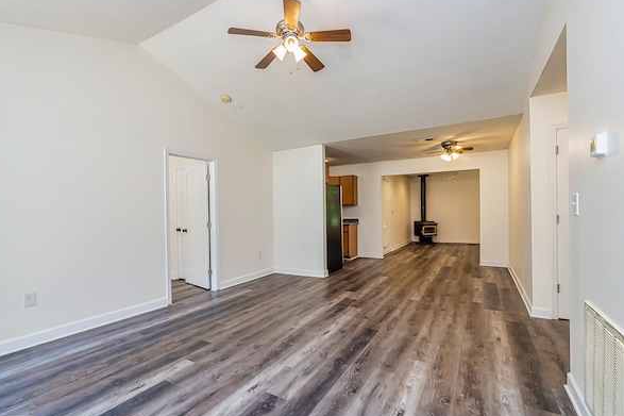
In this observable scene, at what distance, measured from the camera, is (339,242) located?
240 inches

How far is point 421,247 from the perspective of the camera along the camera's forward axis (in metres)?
8.90

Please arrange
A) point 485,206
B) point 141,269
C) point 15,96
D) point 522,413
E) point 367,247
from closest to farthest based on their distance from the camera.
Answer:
point 522,413 < point 15,96 < point 141,269 < point 485,206 < point 367,247

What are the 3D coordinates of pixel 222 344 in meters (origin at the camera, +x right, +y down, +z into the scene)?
(-0.86, 1.32, 2.68)

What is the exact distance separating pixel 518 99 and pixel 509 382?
10.5ft

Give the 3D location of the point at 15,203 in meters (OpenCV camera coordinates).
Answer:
(-2.79, -0.04, 2.65)

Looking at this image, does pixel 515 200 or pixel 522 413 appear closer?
pixel 522 413

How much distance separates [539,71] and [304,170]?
372 cm

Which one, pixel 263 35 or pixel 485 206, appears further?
pixel 485 206

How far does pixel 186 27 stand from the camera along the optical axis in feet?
10.4

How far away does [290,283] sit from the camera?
16.0 feet

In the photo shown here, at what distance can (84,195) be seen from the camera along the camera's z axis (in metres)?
3.09

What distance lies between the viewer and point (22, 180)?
270 cm

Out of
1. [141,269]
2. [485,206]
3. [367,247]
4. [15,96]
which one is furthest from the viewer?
[367,247]

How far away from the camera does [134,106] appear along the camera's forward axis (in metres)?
3.53

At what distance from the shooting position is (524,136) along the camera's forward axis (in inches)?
142

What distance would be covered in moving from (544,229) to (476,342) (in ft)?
5.10

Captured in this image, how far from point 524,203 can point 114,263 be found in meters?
5.17

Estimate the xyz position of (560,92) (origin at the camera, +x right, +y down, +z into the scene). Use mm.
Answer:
(2616, -1214, 2960)

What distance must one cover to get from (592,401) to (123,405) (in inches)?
110

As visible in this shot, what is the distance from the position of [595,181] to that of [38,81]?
4.56 metres

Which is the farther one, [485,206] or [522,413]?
[485,206]

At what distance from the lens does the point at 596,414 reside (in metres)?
1.42
